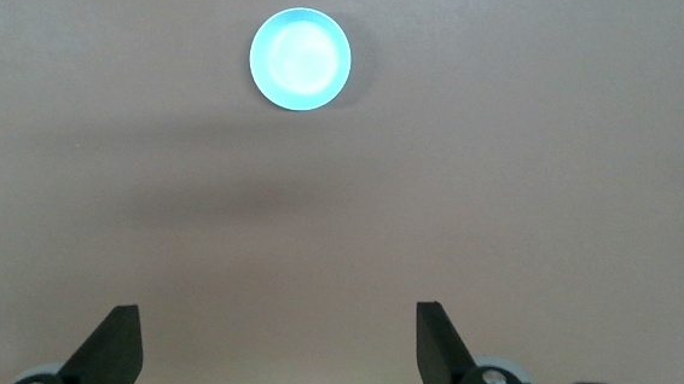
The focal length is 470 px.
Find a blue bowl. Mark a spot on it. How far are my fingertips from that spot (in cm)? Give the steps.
Where the fingertips would meet: pixel (279, 310), depth ≈ 16.4 cm
Blue bowl: pixel (300, 59), depth ≈ 58.6 cm
Forward = object depth − fingertip depth = 58.6 − 16.4 = 42.2 cm
Right of the fingertips ≈ -0.1 cm
Down from the fingertips ≈ -16.1 cm
Total distance = √(forward² + right² + down²) = √(42.2² + (-0.1)² + (-16.1)²) = 45.2 cm
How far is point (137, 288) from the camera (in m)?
0.669
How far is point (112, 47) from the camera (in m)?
0.605
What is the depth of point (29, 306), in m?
0.687
